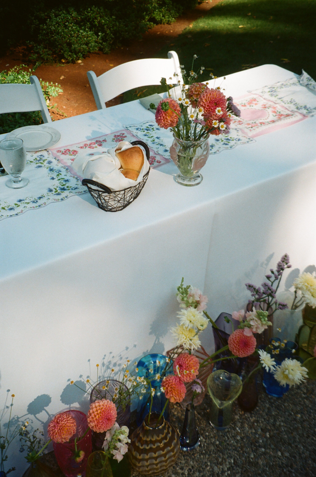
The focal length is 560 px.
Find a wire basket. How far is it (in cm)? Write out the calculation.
Position in the image: (117, 196)
Edges: (97, 206), (149, 154)
Size in the image = √((149 - 97)² + (206 - 154)²) = 74 px
True size ≈ 23.4 cm
Depth = focal length · true size / size in the image = 560 · 23.4 / 74 = 177.1 cm
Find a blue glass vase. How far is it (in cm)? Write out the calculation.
Position in the image: (151, 374)
Edges: (140, 424), (156, 354)
Size in the image = √((156 - 140)² + (424 - 354)²) = 72 px
True size ≈ 26.6 cm
Depth = focal length · true size / size in the image = 560 · 26.6 / 72 = 206.9 cm
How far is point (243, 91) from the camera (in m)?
2.61
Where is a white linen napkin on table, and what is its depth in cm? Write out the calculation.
Position in the image: (107, 167)
Edges: (72, 164), (147, 171)
Size in the image = √((147 - 72)² + (171 - 164)²) = 75 px
True size ≈ 23.8 cm
Depth = focal length · true size / size in the image = 560 · 23.8 / 75 = 177.7 cm
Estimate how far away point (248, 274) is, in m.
2.29
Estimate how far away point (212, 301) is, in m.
2.24
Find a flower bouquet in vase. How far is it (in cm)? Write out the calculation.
Position in the image: (193, 121)
Edges: (188, 185), (196, 55)
Size in the image = √((196 - 188)² + (185 - 55)²) = 130 px
True size ≈ 42.6 cm
Depth = focal length · true size / size in the image = 560 · 42.6 / 130 = 183.5 cm
